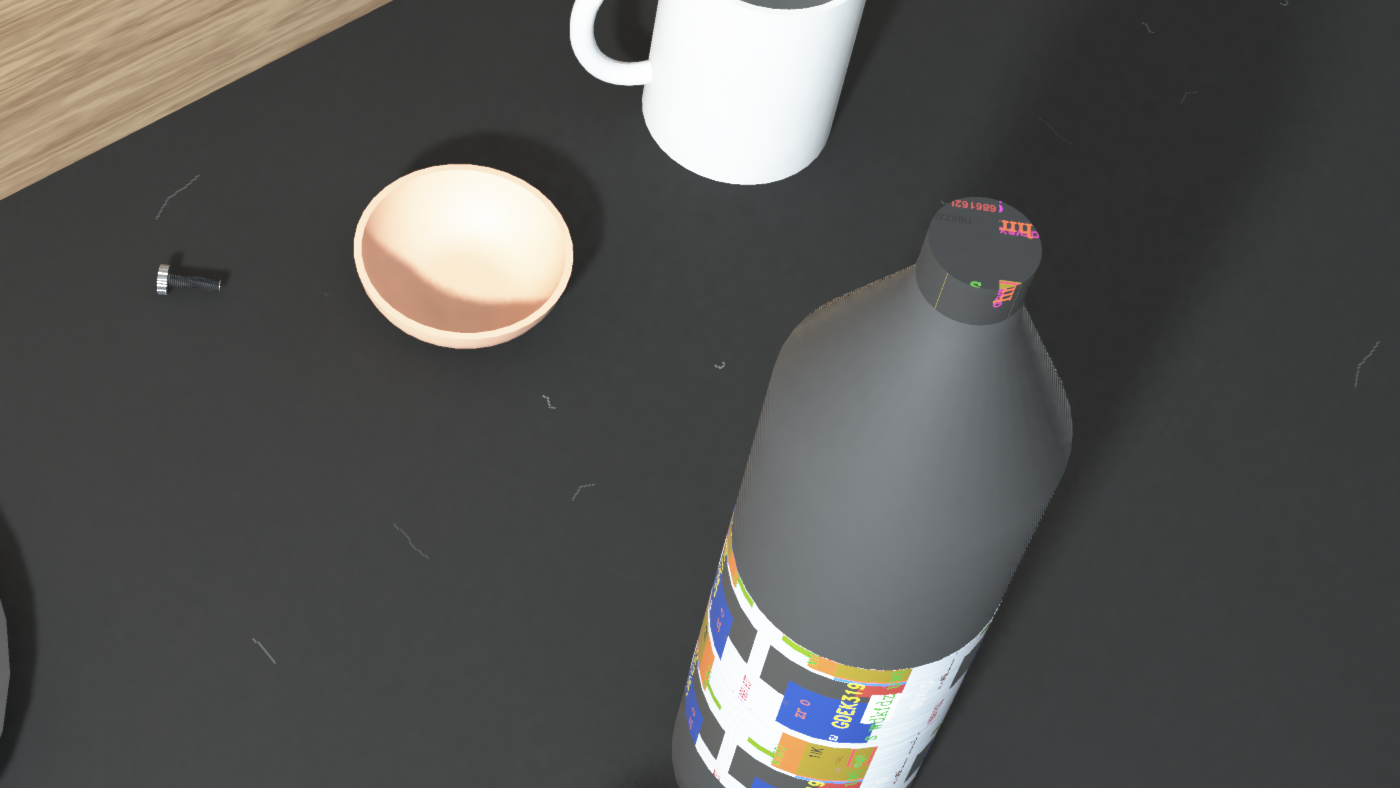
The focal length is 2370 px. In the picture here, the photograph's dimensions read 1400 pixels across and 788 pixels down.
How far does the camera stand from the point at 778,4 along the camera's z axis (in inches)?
40.78

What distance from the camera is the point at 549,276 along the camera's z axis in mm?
957

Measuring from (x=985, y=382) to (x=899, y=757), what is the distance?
194 millimetres

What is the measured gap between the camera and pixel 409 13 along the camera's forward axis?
1.045 m

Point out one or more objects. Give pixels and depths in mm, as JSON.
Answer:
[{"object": "bowl", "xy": [463, 255], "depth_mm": 971}]

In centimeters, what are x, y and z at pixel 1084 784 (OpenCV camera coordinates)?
(14.2, 14.5, 87.9)

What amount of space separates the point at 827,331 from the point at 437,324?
32.1 cm

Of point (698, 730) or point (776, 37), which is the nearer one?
point (698, 730)

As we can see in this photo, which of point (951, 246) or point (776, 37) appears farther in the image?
point (776, 37)

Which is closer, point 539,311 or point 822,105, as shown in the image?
point 539,311

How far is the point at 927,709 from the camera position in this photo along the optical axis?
756 mm

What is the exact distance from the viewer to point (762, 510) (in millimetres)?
694

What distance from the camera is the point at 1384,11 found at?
1.126 metres

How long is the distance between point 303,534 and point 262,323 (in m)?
0.098

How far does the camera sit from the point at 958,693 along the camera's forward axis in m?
0.893

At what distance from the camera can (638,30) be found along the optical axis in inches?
41.62

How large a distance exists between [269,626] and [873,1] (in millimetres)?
415

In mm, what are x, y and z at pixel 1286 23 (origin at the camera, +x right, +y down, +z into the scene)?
(275, -174, 1113)
